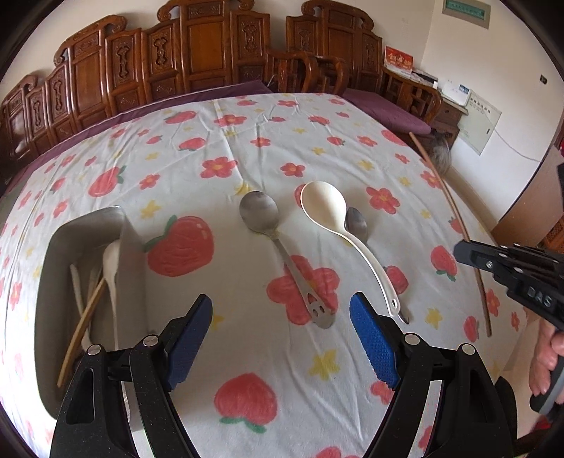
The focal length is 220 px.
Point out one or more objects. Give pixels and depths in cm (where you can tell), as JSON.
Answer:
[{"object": "small steel spoon", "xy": [356, 221], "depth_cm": 23.7}, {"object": "big steel spoon", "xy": [278, 240], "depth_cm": 22.8}, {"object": "tray", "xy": [53, 281]}, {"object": "white ladle", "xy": [338, 221], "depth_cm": 23.8}]

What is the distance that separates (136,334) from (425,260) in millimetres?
315

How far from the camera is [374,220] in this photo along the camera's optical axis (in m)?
0.259

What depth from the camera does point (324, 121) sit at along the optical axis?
16.93 inches

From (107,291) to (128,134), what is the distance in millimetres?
409

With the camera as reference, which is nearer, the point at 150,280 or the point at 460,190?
the point at 150,280

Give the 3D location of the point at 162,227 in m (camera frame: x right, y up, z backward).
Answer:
(-0.139, 0.014, -0.226)

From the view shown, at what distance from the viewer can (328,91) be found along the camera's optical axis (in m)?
0.747

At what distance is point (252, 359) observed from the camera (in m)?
0.157

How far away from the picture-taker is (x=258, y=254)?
0.710 feet

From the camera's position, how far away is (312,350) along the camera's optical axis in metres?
0.165

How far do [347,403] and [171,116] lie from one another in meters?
0.617

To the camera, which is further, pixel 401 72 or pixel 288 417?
pixel 401 72

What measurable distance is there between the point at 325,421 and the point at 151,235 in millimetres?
257

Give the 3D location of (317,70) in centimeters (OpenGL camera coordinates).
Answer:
(11.9, 56.9, -55.9)

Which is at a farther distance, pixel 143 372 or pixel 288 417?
pixel 288 417

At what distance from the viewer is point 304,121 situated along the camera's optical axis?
417 millimetres

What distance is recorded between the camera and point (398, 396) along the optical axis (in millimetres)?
45
